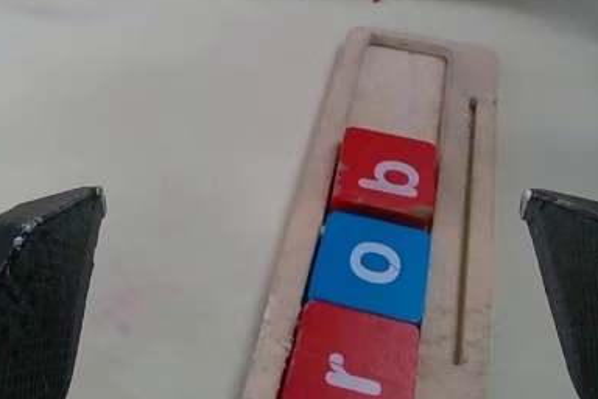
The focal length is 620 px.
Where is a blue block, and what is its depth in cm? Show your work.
Location: (371, 265)
Edges: (318, 252), (426, 278)
Size in the image = √((426 - 318)² + (278 - 252)²) = 111 px
True size ≈ 3.0 cm
Distance = focal length · true size / size in the image = 620 · 3.0 / 111 = 16.8 cm
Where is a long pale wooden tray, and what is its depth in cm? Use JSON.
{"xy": [399, 84], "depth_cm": 23.5}
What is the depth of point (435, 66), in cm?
24.2
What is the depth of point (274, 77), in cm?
24.3
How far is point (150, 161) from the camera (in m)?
0.213
